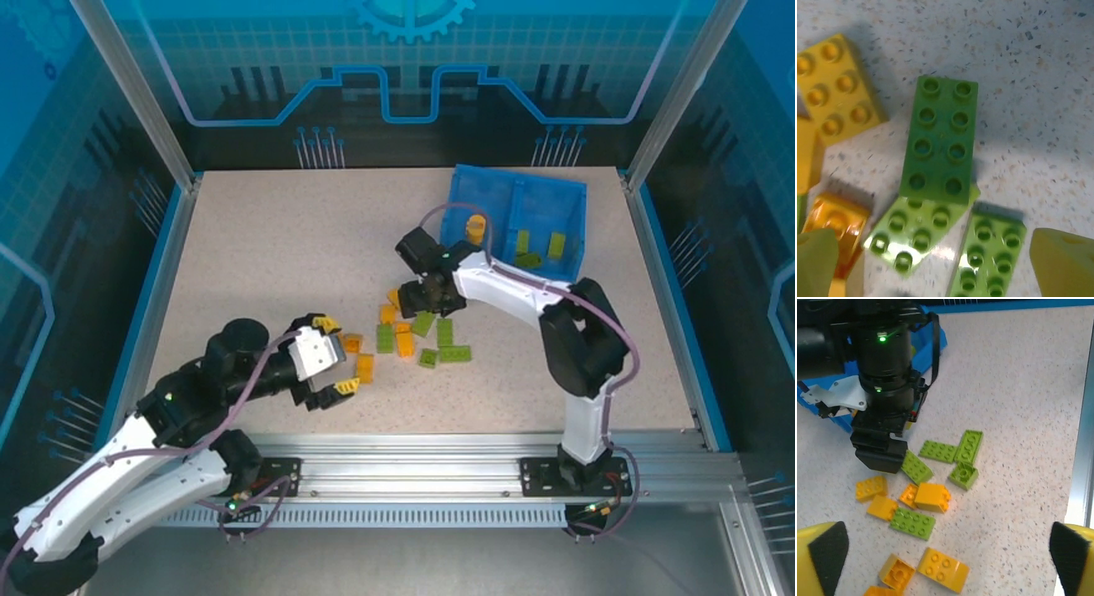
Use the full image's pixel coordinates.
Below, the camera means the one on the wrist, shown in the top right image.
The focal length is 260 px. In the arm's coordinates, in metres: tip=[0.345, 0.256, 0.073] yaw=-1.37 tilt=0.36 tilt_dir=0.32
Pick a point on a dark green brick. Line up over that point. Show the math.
Dark green brick: pixel (939, 138)
Spot straight below the gripper: (936, 206)
Error right in the image ≈ 0.001 m
Error up in the image ≈ 0.035 m
Image right, in the arm's axes = (cos(yaw), sin(yaw)) = (cos(-1.37), sin(-1.37)) = (0.199, -0.980)
Image up, in the arm's axes = (-sin(yaw), cos(yaw)) = (0.980, 0.199)
Move = error right * image right + error up * image up = 0.001 * (0.199, -0.980) + 0.035 * (0.980, 0.199) = (0.034, 0.006) m
Target = tip + move = (0.345, 0.256) + (0.034, 0.006) = (0.379, 0.262) m
Length of the move = sqrt(0.034^2 + 0.006^2) = 0.035 m
Lined up to begin with (within 0.02 m)? 0.035 >= 0.02, so no
